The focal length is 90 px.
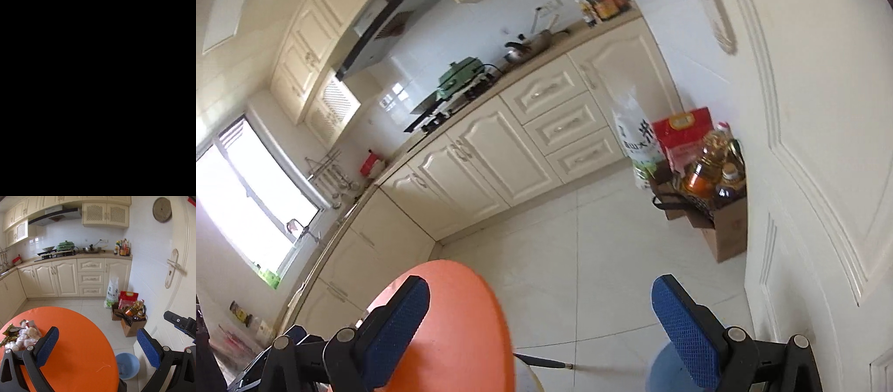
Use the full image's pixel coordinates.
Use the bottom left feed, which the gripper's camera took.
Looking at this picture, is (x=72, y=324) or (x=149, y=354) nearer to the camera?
(x=149, y=354)

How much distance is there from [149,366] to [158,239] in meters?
1.187

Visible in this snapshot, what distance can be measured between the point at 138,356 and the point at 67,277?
1.548m

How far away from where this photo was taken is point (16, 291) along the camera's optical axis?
4.715 ft

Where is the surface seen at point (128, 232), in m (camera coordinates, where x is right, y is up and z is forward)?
(0.539, 1.122, 1.449)

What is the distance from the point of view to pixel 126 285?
66.67 inches

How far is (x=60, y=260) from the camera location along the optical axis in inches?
55.72

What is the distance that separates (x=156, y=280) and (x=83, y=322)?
82.6 centimetres

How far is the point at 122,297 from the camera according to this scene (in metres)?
1.332

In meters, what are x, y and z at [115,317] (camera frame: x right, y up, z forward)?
(0.264, -0.340, 1.395)

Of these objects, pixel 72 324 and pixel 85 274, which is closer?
pixel 72 324

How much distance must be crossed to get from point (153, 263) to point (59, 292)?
1578 millimetres

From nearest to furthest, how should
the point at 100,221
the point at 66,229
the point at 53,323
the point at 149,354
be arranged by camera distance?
the point at 149,354 < the point at 53,323 < the point at 100,221 < the point at 66,229

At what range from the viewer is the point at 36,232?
1557 mm

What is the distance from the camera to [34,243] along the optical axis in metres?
1.690

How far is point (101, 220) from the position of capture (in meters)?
1.316

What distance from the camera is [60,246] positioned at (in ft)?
4.579

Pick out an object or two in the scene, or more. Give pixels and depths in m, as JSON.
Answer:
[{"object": "white door", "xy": [172, 286], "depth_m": 0.485}, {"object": "orange tabletop", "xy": [81, 331], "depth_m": 0.381}]
